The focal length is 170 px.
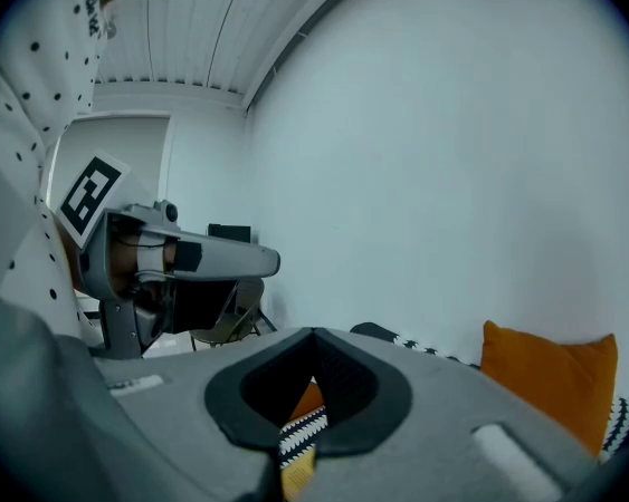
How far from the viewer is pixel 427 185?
1.383ft

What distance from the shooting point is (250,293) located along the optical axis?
1.13m

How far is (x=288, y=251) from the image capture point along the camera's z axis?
3.735 ft

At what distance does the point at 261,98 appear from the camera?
1.62 meters

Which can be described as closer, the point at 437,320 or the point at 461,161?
the point at 461,161

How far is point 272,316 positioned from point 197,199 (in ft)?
5.03

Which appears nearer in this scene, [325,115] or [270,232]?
[325,115]

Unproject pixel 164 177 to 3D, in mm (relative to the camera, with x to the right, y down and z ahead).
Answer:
(-1689, -809, 1436)

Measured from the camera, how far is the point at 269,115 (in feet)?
4.57

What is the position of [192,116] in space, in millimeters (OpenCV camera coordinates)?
(-1530, -1669, 1481)

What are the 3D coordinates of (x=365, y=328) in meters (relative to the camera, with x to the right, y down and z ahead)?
(0.194, 0.296, 0.598)

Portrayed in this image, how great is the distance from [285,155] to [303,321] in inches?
45.76

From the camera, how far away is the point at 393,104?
0.45 m

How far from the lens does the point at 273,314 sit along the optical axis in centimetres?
147.3

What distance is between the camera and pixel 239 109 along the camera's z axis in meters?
1.78

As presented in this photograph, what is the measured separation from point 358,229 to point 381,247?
12.6 centimetres

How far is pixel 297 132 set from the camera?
98.1cm

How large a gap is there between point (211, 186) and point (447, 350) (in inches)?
92.16

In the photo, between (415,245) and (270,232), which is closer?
(415,245)

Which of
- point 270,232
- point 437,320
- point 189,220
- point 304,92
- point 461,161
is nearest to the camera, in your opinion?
point 461,161

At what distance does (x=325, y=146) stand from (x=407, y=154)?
0.46 metres

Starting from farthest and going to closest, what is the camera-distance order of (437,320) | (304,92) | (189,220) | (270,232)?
(189,220), (270,232), (304,92), (437,320)

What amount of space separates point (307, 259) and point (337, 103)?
849 millimetres
